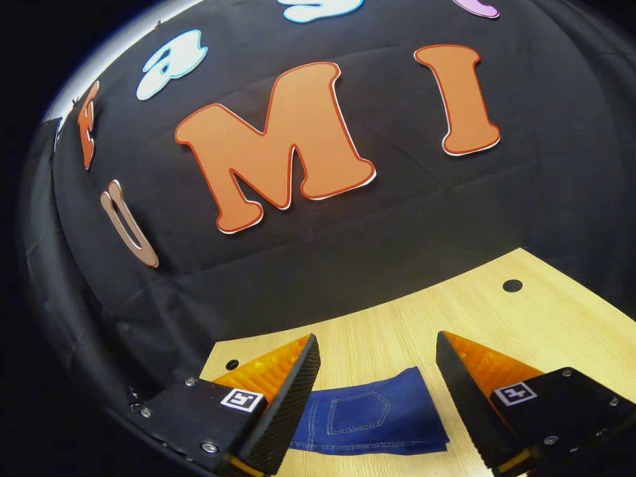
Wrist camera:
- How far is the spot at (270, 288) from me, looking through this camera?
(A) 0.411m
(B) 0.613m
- B
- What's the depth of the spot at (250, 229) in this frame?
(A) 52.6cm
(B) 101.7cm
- A
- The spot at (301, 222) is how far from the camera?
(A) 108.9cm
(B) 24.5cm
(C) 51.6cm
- C
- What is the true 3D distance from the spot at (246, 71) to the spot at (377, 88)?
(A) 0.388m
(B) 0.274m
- B
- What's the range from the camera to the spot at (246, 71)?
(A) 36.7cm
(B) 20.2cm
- A
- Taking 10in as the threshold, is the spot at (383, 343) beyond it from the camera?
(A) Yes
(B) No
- A
